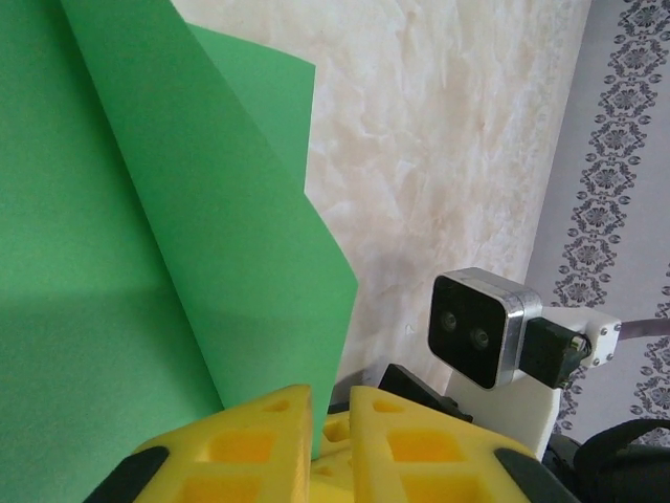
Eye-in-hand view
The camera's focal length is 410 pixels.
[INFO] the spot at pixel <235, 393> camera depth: 11.9cm.
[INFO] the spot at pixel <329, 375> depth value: 13.0cm.
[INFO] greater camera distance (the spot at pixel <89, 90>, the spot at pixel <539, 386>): The spot at pixel <539, 386>.
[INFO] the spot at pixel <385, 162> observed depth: 18.6cm.
